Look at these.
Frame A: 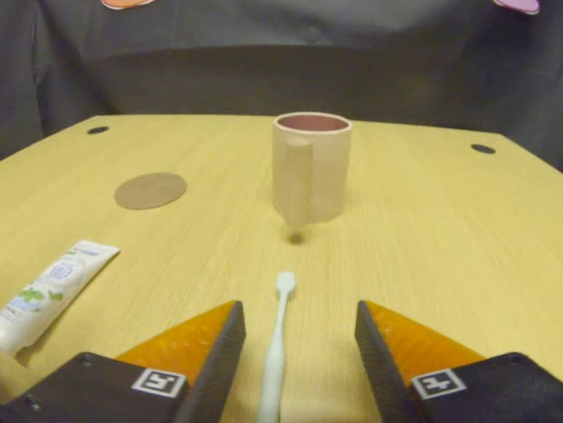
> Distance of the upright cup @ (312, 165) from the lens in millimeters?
254
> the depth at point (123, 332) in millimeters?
170
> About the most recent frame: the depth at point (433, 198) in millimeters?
325
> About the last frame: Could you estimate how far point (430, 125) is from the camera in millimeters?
595
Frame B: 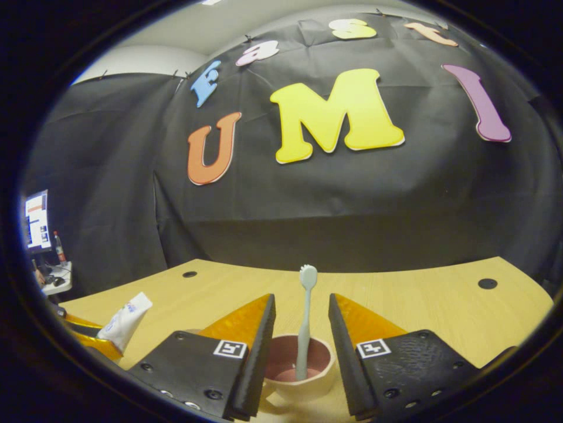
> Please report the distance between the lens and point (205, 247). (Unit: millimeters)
687
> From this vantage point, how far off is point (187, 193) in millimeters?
723
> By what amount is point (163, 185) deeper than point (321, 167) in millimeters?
341
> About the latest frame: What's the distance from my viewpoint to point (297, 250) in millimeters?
502
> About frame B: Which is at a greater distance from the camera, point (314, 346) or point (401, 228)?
point (401, 228)
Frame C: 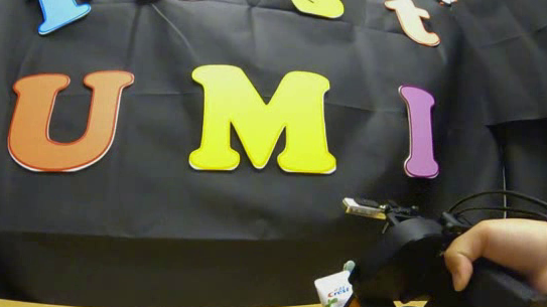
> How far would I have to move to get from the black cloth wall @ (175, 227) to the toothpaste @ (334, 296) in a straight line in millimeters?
384
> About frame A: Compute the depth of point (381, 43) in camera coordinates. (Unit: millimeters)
498
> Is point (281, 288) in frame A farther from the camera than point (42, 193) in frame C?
No.
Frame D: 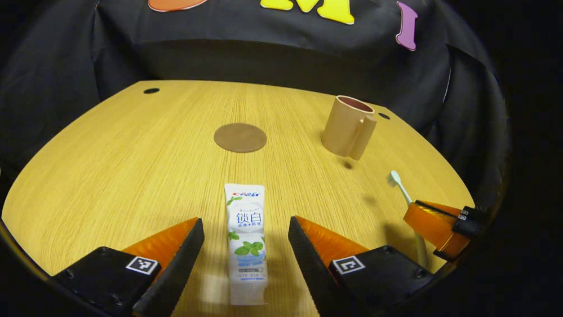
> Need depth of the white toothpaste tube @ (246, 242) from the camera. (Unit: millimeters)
150
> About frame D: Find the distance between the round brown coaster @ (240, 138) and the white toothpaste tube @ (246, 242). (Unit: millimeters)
206
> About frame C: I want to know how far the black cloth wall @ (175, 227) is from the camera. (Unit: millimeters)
594
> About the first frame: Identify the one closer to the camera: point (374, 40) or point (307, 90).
point (374, 40)
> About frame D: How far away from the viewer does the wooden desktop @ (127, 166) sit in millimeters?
187
